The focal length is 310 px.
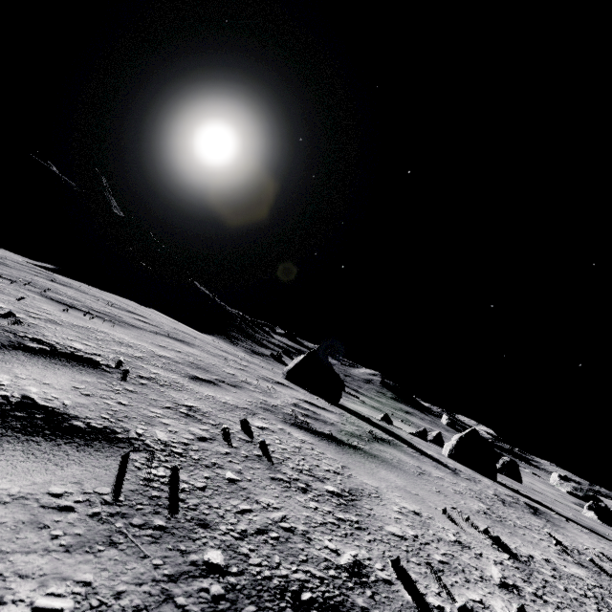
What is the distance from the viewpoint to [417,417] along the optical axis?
72.1 m

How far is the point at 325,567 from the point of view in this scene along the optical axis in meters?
1.04

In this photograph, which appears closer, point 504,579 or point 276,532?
point 276,532

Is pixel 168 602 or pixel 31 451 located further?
pixel 31 451

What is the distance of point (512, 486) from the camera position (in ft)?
23.4

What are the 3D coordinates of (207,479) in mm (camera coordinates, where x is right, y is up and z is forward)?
(-413, -723, 1275)

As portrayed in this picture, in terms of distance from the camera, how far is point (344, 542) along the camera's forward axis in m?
1.23

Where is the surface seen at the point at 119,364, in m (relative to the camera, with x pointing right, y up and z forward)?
(-1.46, -0.46, 2.38)

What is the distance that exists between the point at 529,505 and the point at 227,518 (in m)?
5.12

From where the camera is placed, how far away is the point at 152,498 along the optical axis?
3.35 feet

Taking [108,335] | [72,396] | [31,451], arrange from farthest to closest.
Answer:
[108,335], [72,396], [31,451]

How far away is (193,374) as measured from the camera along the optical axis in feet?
10.7

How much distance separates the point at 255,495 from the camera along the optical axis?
1307 millimetres

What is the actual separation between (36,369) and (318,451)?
1875 mm

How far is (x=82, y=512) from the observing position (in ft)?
2.79

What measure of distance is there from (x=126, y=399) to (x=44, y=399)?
1.42 ft

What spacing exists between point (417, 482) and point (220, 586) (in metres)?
2.48

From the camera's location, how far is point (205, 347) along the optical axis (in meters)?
6.47

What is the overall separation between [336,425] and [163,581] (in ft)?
11.2

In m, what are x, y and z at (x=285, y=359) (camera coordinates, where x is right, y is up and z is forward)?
(-3.24, -8.36, 48.19)

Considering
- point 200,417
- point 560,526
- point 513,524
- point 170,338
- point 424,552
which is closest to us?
point 424,552

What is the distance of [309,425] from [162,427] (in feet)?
6.39

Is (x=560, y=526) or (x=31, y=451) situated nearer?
(x=31, y=451)
